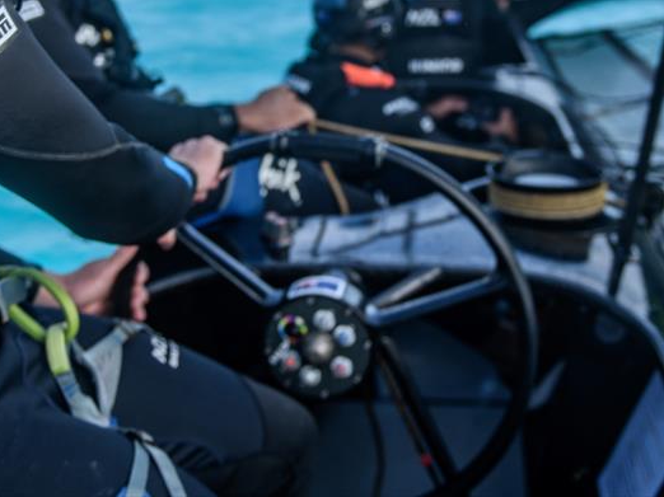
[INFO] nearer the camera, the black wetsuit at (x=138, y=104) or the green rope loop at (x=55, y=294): The green rope loop.
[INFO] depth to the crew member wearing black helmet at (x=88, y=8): 8.8 feet.
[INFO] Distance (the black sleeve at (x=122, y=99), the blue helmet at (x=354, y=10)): 2.8 feet.
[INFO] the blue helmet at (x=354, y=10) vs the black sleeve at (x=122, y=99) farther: The blue helmet.
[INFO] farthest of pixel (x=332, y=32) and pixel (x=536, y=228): Pixel (x=332, y=32).
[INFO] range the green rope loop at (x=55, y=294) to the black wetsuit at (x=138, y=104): 2.4 feet.
